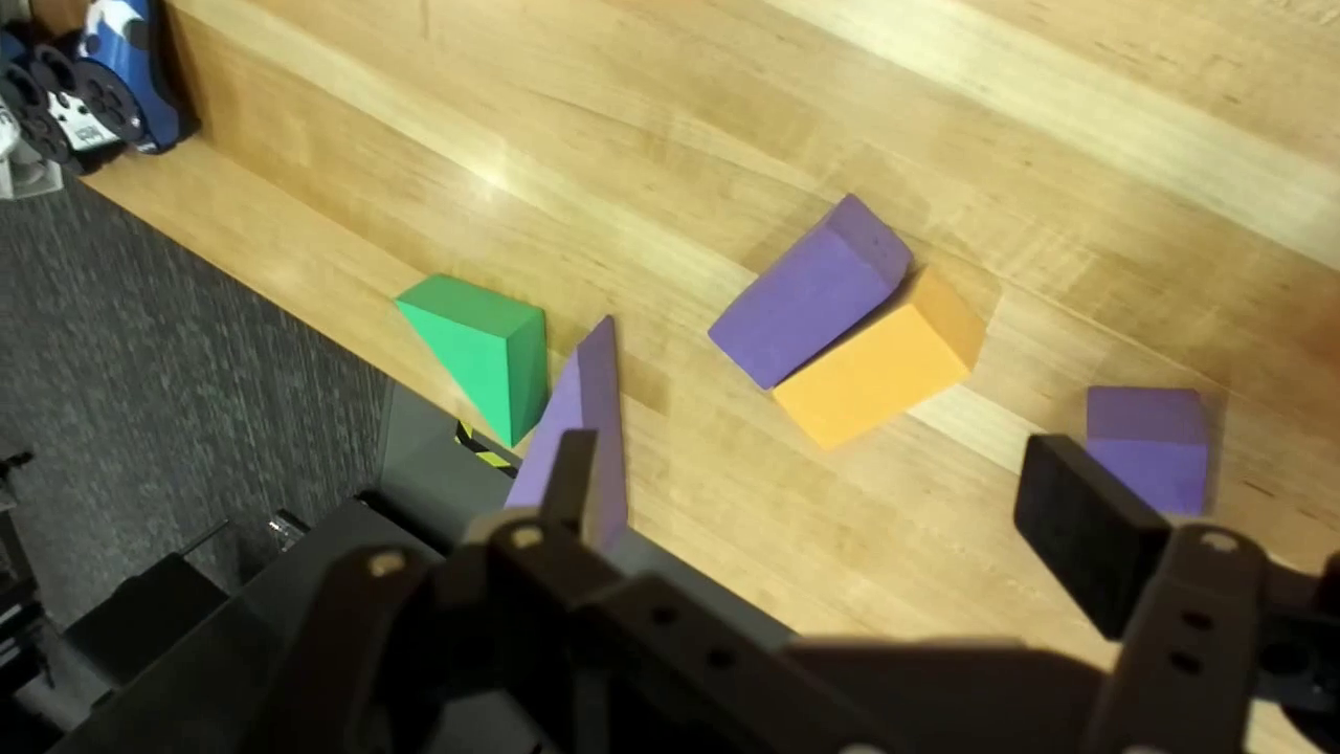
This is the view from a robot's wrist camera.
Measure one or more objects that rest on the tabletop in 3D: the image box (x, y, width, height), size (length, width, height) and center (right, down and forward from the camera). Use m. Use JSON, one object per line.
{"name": "purple block", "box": [709, 195, 202, 195], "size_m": [0.073, 0.038, 0.041], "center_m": [0.059, -0.037, 0.315]}
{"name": "orange block", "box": [773, 268, 213, 181], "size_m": [0.075, 0.040, 0.043], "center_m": [0.087, -0.009, 0.316]}

